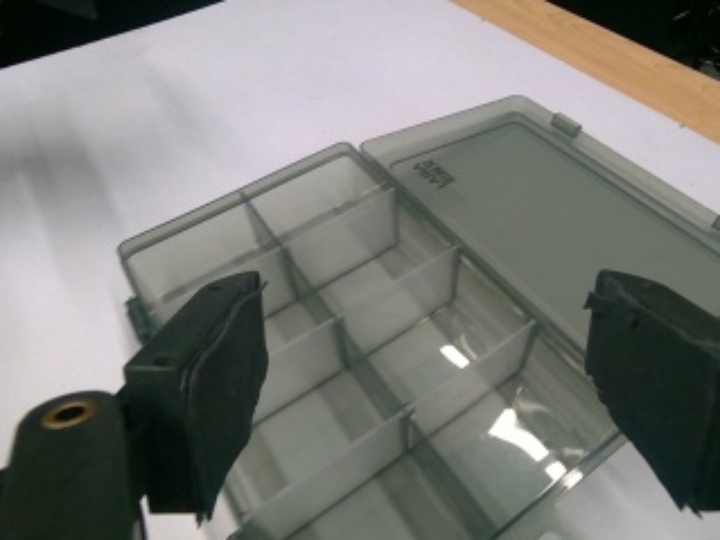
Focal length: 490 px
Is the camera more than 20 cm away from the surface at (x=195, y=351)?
no
